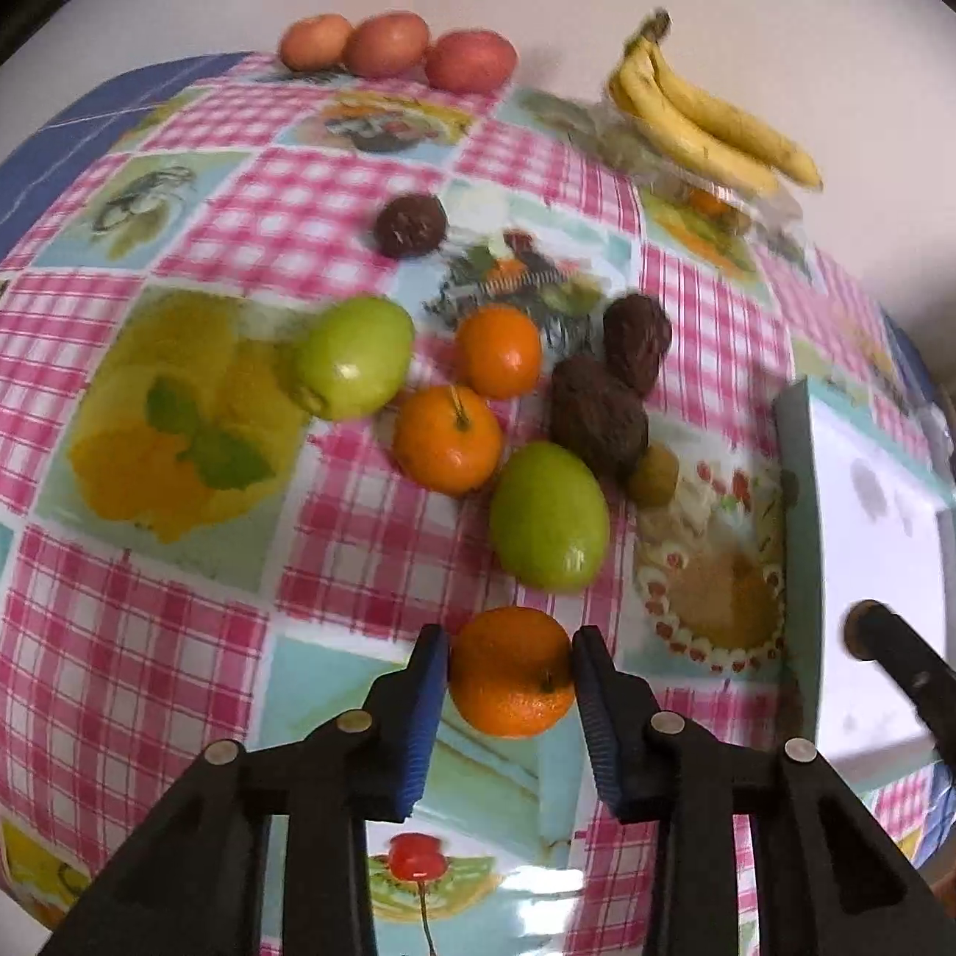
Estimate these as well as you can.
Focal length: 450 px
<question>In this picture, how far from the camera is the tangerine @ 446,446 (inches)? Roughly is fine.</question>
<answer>5 inches</answer>
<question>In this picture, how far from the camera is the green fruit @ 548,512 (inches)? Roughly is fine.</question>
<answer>5 inches</answer>
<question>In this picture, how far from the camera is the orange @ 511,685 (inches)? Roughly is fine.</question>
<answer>4 inches</answer>
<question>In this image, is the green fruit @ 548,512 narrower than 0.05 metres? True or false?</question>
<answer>true</answer>
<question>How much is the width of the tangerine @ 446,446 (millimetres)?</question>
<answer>34 millimetres</answer>
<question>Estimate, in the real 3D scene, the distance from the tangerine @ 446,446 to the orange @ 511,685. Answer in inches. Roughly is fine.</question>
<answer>3 inches</answer>
